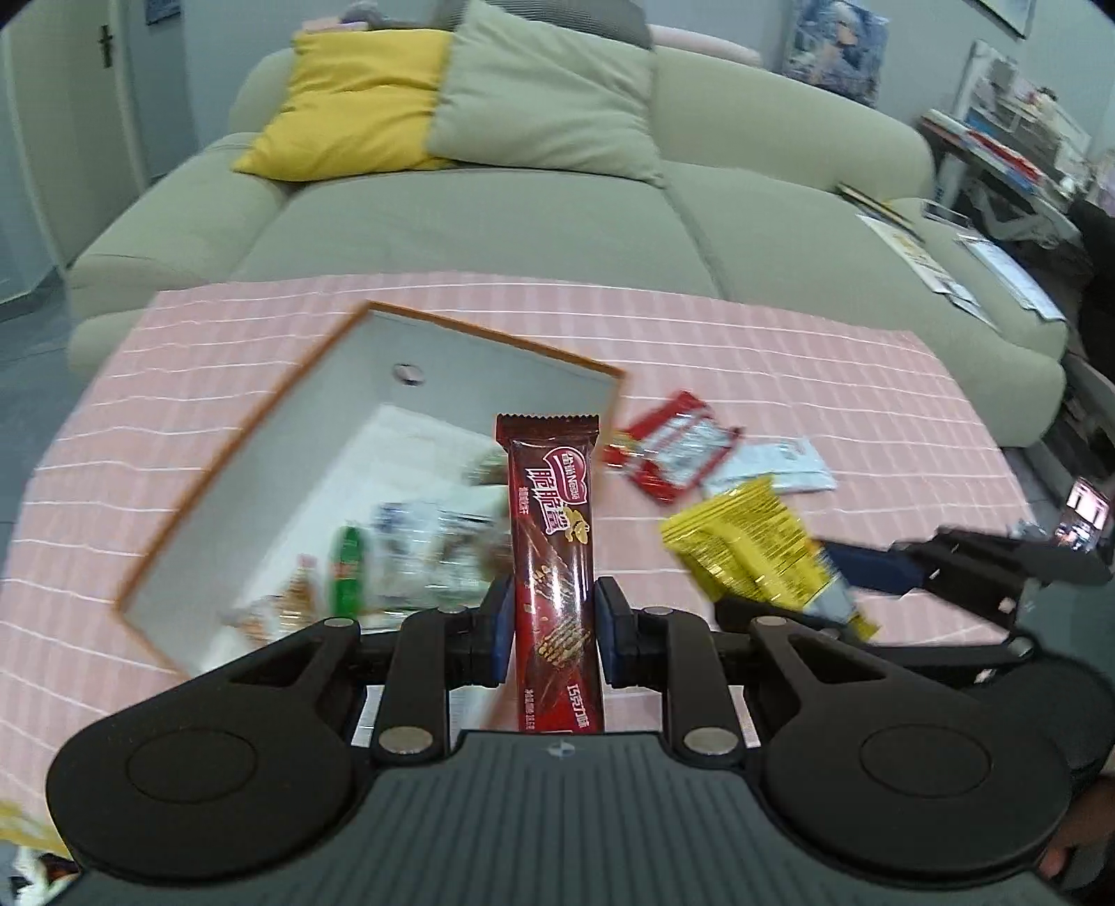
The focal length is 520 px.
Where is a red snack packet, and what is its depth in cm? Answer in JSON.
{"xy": [675, 444], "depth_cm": 42.8}
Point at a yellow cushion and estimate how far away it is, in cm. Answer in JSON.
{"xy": [357, 111], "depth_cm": 75.0}
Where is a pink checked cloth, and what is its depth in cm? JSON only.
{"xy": [911, 457], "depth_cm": 49.4}
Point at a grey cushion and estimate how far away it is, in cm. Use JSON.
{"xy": [617, 20], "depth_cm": 85.6}
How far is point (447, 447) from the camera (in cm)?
43.5
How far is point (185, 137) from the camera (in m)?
1.408
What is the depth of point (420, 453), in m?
0.429
